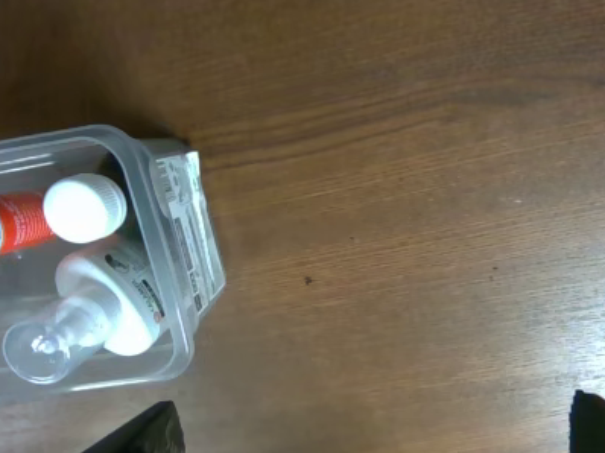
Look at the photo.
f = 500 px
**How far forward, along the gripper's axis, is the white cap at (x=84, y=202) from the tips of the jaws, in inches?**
The white cap at (x=84, y=202) is 5.3 in ahead.

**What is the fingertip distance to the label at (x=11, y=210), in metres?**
I'd put it at 0.210 m.

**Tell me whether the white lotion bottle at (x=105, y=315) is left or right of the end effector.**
I'm going with left.

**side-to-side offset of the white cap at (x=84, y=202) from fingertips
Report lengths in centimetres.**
That's 12.3 cm to the left.

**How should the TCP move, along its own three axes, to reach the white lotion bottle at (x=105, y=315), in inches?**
Move the gripper 4.8 in to the left, 2.3 in down and 5.2 in forward.

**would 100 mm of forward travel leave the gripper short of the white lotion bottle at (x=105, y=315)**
Yes.

